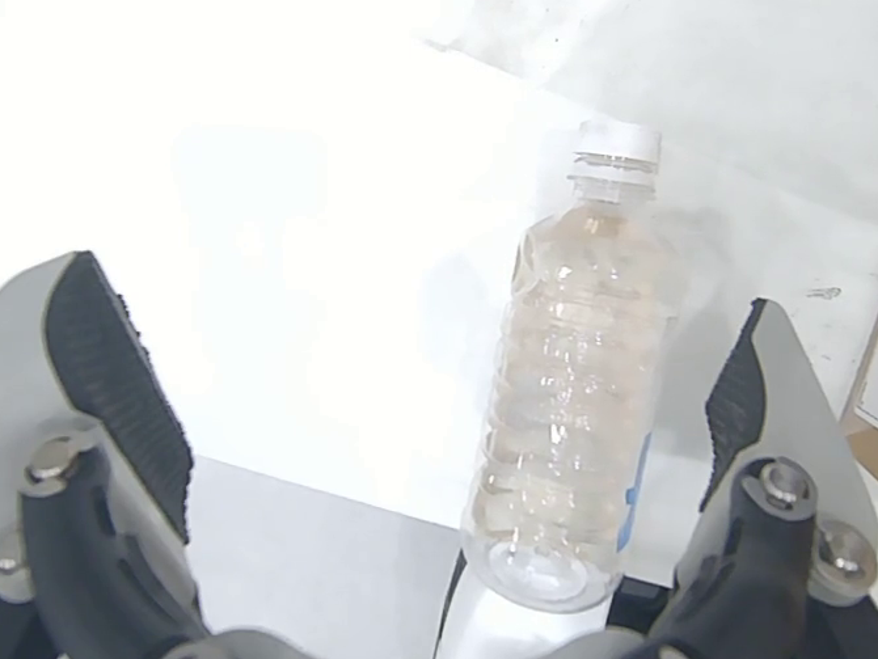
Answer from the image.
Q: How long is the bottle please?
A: Approximately 180 millimetres
